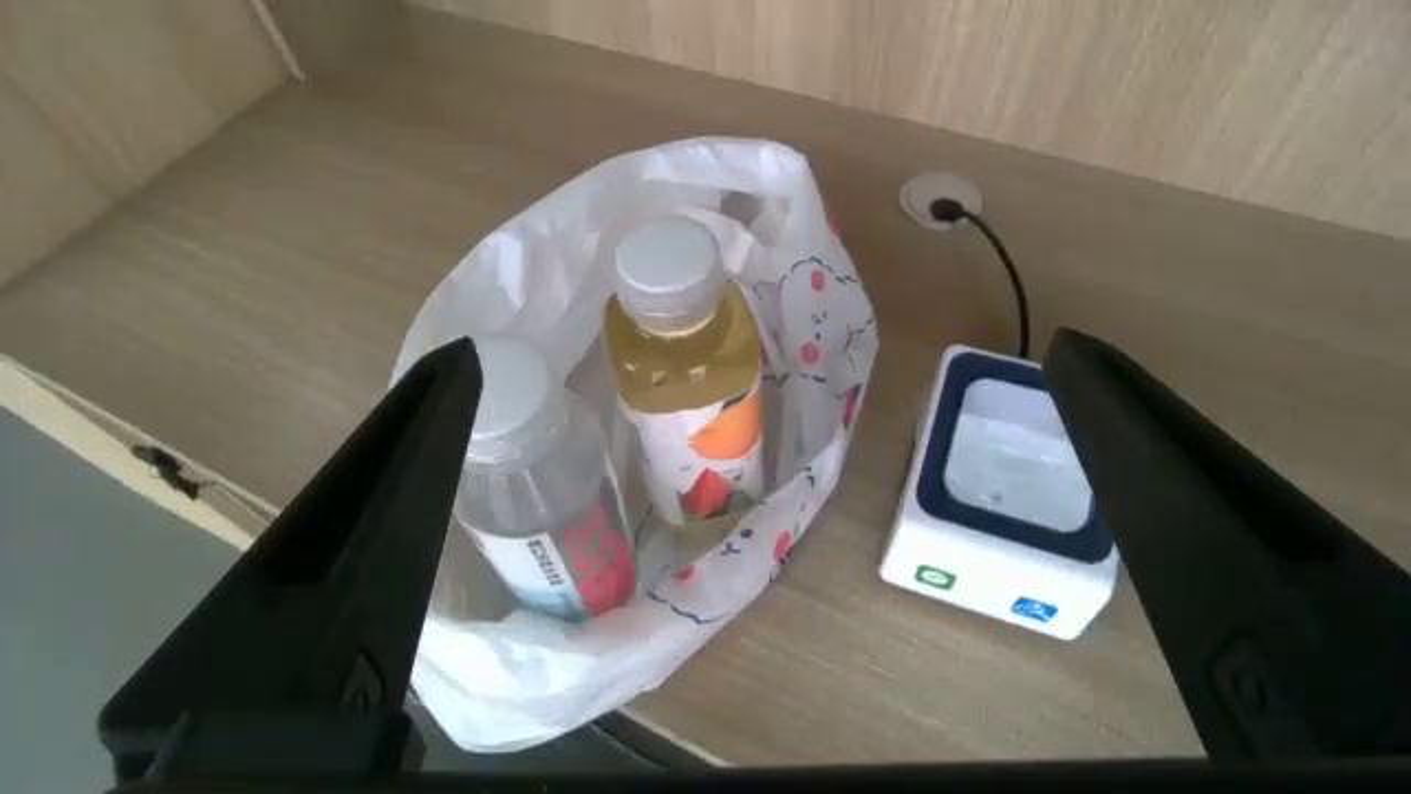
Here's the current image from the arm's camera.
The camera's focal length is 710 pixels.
Q1. How wide must the gripper open to fit around the bottle located at (677, 320)? Tell me briefly.
A1. From the image, the width of the bottle located at (677, 320) is estimated at 6 cm.

Q2. In this picture, how far from the camera is the bottle located at (677, 320)? Tell me briefly.
A2. From where the picture was taken, the bottle located at (677, 320) is about 25 cm away.

Q3. Between the bottle located at (677, 320) and the bag located at (521, 673), how far is it? Tell me briefly.
A3. distance from the bag located at (521, 673) to the bottle located at (677, 320) is roughly 15 cm

Q4. How far is the bag from where the picture was taken? Tell me briefly.
A4. The estimated depth of the bag from the camera is 27 cm.

